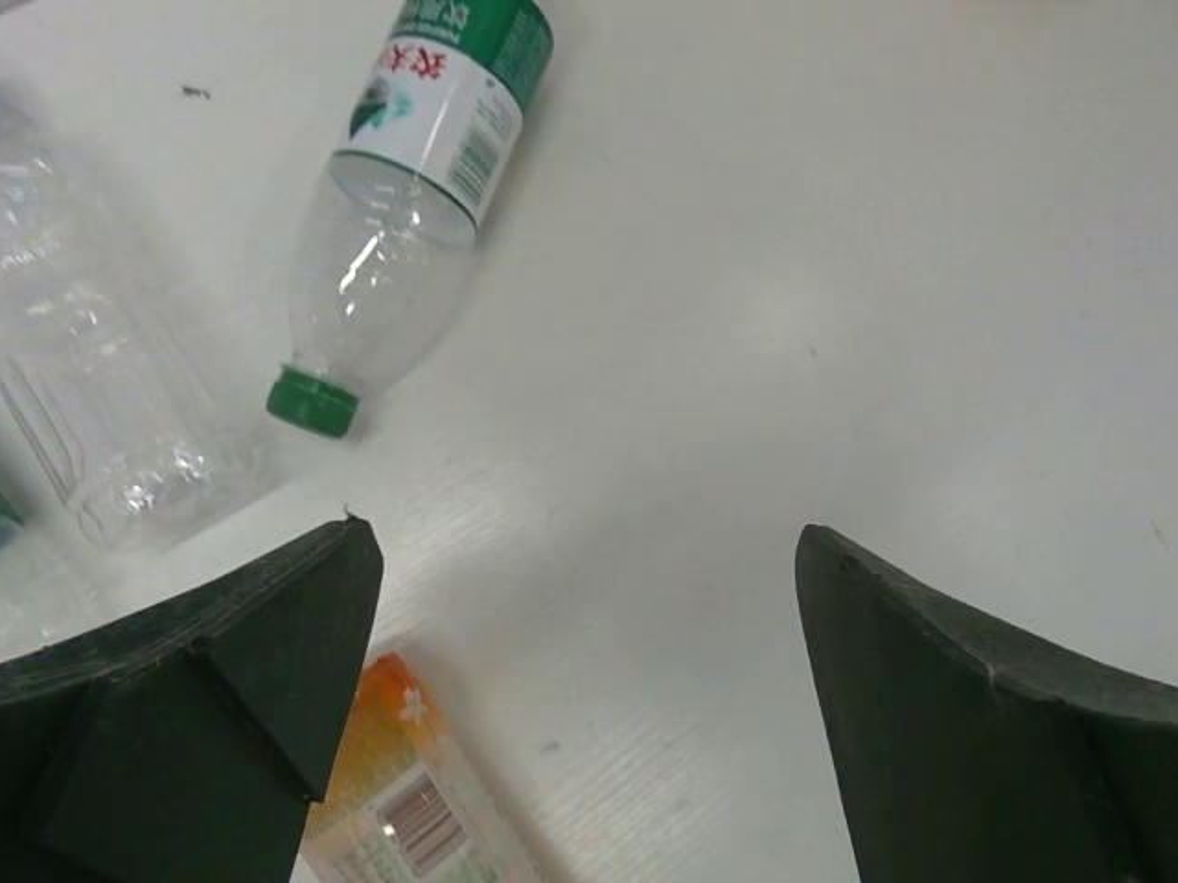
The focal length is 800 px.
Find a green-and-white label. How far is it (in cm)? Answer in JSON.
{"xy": [464, 56], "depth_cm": 30.4}
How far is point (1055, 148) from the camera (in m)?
0.407
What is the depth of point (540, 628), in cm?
33.9
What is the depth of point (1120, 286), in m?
0.401
